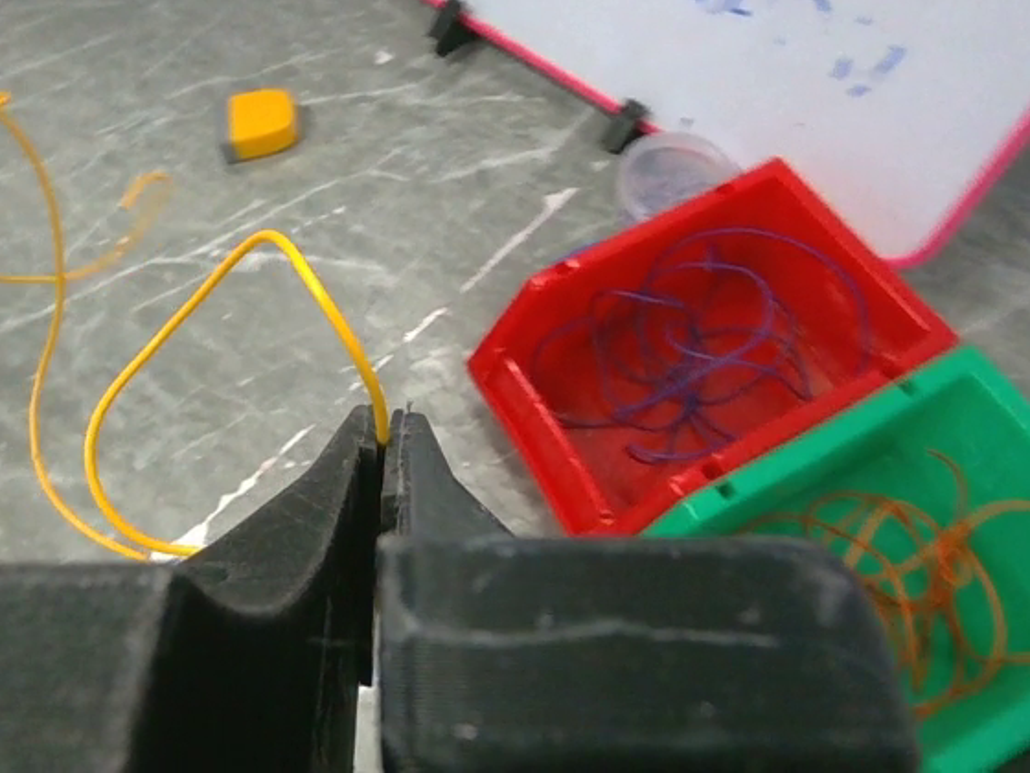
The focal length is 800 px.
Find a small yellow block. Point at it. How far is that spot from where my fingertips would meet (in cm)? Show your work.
Where the fingertips would meet: pixel (391, 428), depth: about 14.9 cm
Small yellow block: pixel (263, 118), depth: about 52.5 cm
Forward = object depth - fingertip depth = 52.5 - 14.9 = 37.6 cm
Right of the fingertips: about -9.9 cm
Down from the fingertips: about -15.6 cm
Total distance = sqrt(forward^2 + right^2 + down^2) = sqrt(37.6^2 + (-9.9)^2 + (-15.6)^2) = 41.9 cm
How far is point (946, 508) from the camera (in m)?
0.36
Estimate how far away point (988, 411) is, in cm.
32.0
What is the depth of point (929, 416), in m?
0.34
